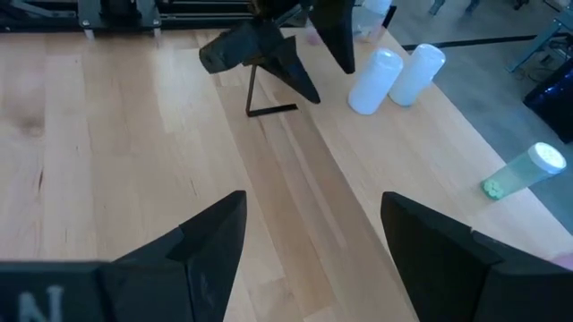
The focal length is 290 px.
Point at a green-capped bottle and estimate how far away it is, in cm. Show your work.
Pixel: (525, 172)
Opposite edges: (516, 158), (529, 186)
Apparent size = √((529 − 516)² + (186 − 158)²) = 31 px
Physical size ≈ 2.8 cm
Depth = focal length × physical size ÷ apparent size = 290 × 2.8 ÷ 31 = 26.2 cm
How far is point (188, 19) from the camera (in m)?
0.554
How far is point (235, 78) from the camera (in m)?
0.516
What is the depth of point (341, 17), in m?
0.267
